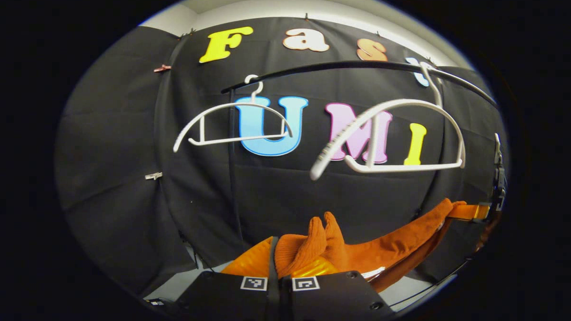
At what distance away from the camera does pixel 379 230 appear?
0.67 meters

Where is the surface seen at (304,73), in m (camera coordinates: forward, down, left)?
(0.624, -0.480, -0.094)

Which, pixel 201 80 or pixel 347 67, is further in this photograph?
pixel 201 80

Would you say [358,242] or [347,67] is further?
[358,242]

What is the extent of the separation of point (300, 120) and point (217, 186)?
1.910 feet

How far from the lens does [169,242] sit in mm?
665

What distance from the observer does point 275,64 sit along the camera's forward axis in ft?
2.02

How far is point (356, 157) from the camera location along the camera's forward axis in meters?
0.69

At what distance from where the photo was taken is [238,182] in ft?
2.41

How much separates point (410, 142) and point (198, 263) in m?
1.79

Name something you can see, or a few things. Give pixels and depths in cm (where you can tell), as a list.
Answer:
- orange garment [381, 250]
- black rail [357, 65]: 19.7 cm

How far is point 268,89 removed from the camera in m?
0.65

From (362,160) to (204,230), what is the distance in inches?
42.01

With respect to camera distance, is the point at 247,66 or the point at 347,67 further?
the point at 247,66

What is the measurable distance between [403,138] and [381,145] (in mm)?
182

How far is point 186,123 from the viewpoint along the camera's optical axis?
2.218 feet

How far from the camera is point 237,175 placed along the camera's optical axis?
0.73 m

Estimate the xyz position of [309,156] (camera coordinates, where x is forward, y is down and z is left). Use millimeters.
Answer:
(701, -22, -112)
